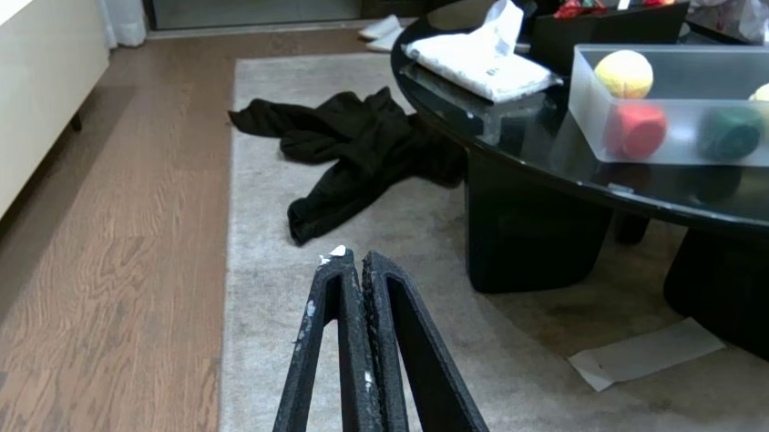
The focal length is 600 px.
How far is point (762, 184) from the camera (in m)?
0.620
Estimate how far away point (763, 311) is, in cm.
93.2
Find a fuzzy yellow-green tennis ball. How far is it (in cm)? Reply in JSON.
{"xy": [621, 69], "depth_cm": 65.3}
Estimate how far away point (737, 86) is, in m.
0.728
